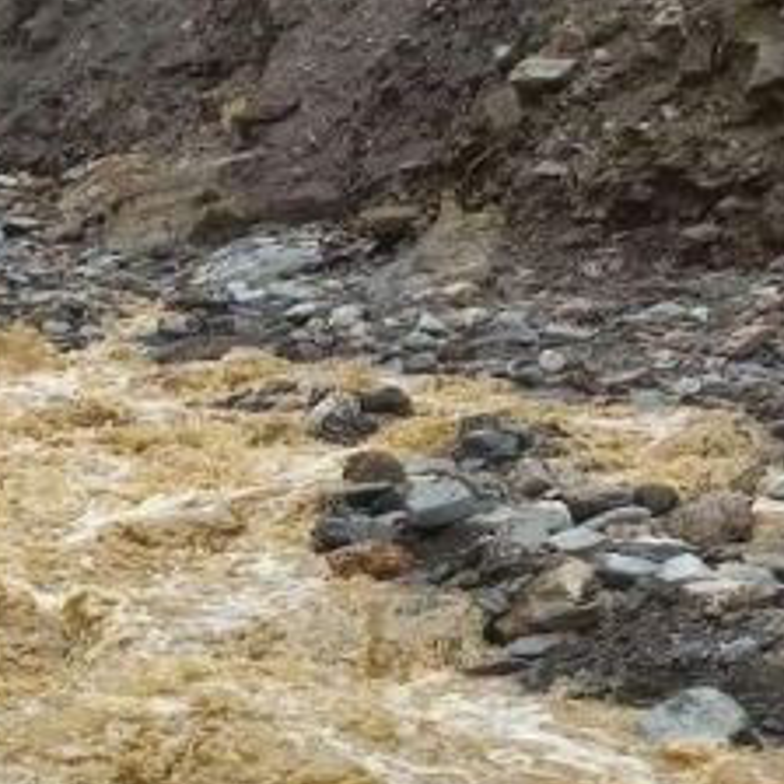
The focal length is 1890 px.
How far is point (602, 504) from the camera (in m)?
9.688
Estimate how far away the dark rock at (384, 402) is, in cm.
1206.2
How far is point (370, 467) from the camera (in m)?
10.555
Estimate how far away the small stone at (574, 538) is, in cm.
916.4
